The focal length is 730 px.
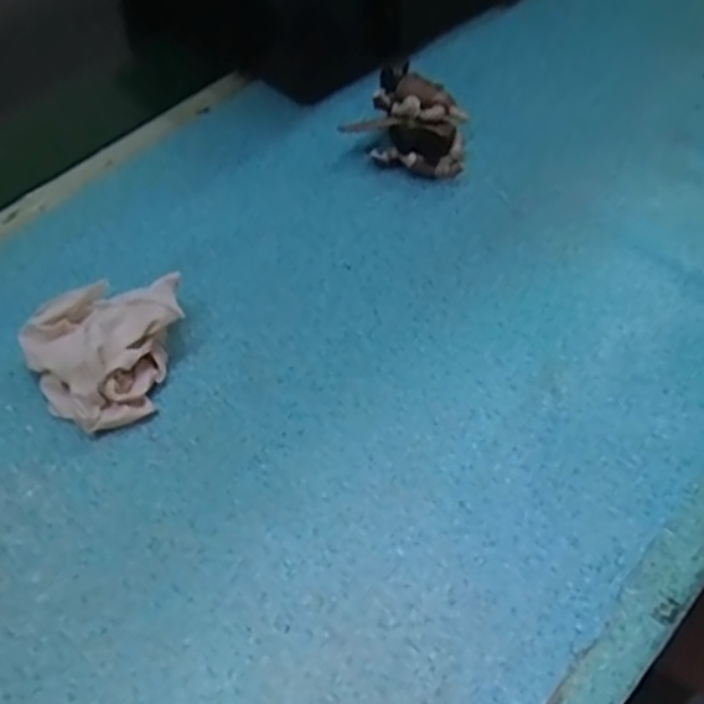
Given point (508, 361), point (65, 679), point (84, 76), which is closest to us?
point (65, 679)

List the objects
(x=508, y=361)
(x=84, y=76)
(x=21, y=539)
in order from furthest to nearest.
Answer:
(x=84, y=76) > (x=508, y=361) > (x=21, y=539)

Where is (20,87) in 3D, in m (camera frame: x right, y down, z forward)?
(-0.321, -0.256, 0.704)

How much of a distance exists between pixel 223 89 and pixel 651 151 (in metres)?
0.30

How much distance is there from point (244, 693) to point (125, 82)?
0.59 meters

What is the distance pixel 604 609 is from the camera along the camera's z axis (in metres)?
0.31

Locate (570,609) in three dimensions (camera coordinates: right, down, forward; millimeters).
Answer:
(92, 109, 308)

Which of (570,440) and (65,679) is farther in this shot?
(570,440)

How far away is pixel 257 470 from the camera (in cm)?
35.1

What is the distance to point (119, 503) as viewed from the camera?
34.3 cm

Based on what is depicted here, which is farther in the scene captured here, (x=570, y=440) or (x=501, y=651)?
(x=570, y=440)

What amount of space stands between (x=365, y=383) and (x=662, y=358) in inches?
6.11

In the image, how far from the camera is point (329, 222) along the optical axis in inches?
17.80

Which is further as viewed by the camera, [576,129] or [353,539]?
[576,129]

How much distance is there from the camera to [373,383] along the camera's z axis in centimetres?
38.0

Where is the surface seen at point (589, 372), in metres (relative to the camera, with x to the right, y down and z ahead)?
(0.122, 0.011, 0.374)

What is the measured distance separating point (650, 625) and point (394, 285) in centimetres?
21.6

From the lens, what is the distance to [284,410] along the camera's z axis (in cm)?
37.1

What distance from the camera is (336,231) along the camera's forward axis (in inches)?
17.60

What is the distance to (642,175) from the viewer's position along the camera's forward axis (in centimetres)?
45.9

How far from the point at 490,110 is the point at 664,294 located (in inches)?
6.90

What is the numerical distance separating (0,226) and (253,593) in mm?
292

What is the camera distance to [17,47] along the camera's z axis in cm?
68.3
